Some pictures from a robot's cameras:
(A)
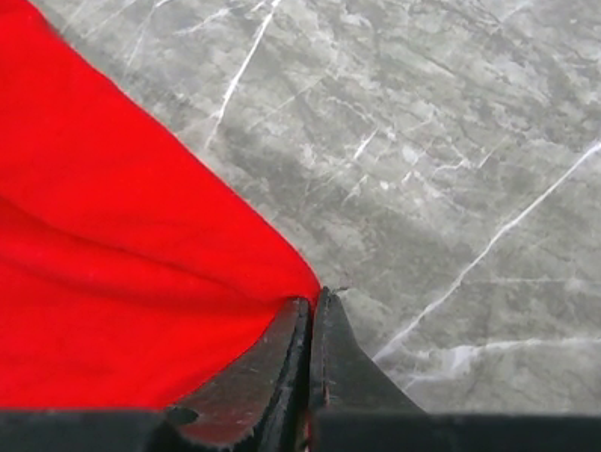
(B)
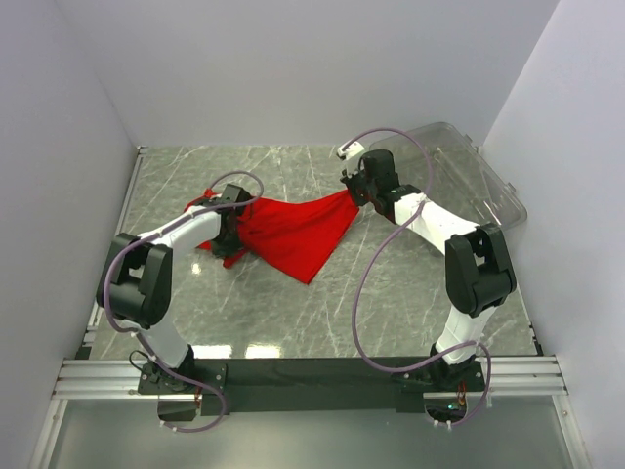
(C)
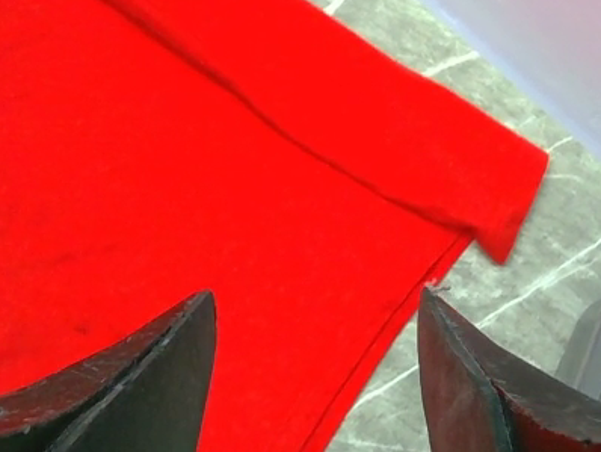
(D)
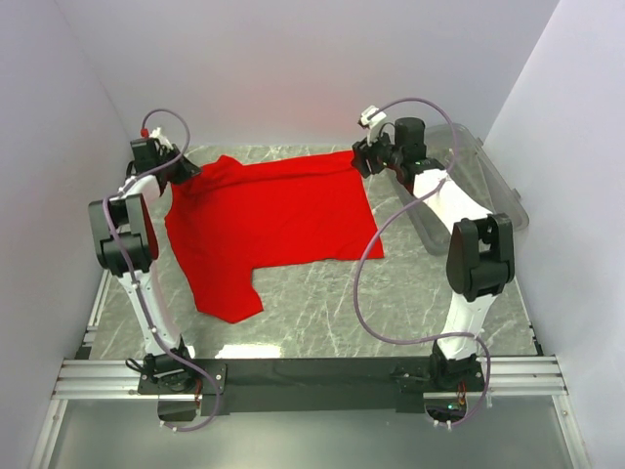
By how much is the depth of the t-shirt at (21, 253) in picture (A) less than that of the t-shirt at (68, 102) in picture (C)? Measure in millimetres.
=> 112mm.
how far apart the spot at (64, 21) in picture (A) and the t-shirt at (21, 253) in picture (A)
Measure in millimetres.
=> 103mm.
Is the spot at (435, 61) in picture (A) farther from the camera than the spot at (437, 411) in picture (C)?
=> Yes.
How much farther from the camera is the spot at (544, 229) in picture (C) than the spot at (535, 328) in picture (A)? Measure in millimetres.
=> 79mm.
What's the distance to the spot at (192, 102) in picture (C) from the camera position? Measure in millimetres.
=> 357mm.
